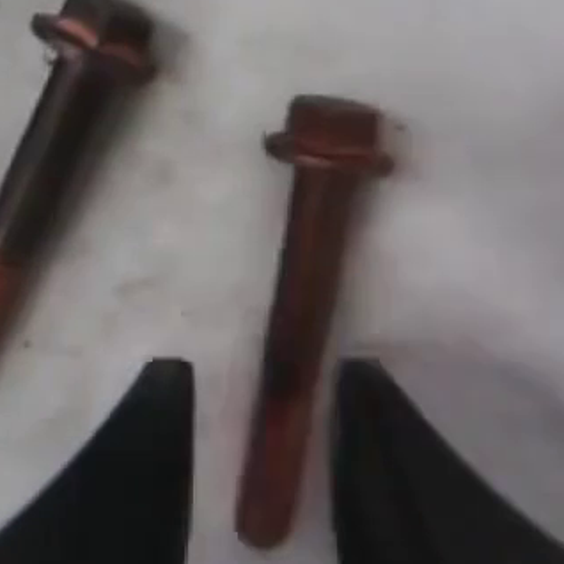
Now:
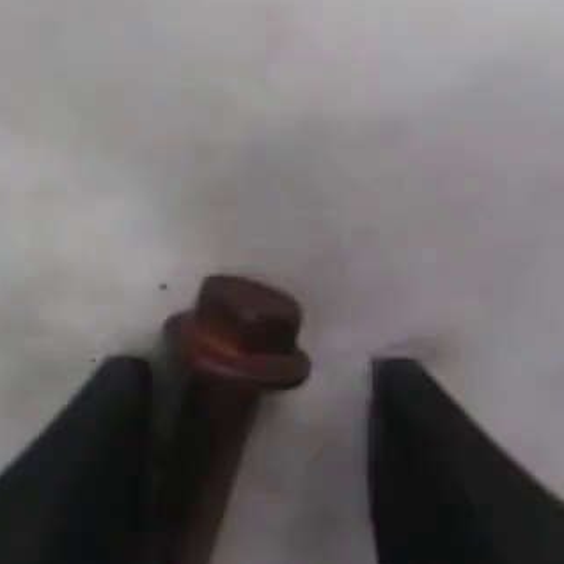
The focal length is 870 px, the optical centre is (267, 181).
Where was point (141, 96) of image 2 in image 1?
out of view
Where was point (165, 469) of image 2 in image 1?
moved
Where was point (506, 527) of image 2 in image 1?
on the gripper
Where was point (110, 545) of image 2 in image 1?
on the gripper
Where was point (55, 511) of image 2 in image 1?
on the gripper
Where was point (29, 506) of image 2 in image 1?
on the gripper
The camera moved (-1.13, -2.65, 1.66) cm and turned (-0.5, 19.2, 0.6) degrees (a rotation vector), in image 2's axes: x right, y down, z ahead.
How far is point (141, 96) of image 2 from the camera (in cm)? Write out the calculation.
In image 1: out of view, so can't triangulate
Estimated depth ≈ 12.3 cm
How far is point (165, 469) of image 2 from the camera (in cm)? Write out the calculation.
In image 1: it moved, so can't triangulate
Estimated depth ≈ 11.8 cm
